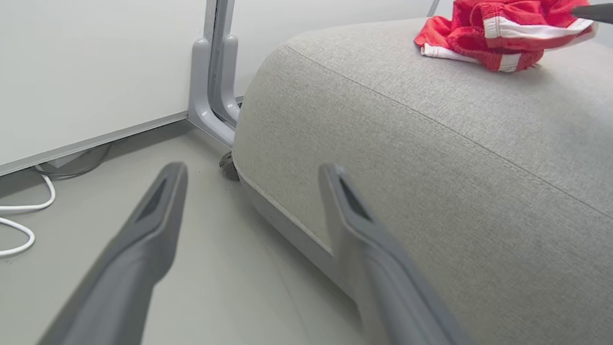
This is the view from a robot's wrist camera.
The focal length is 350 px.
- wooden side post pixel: no wooden side post visible
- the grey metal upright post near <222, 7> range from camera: 67.1 centimeters
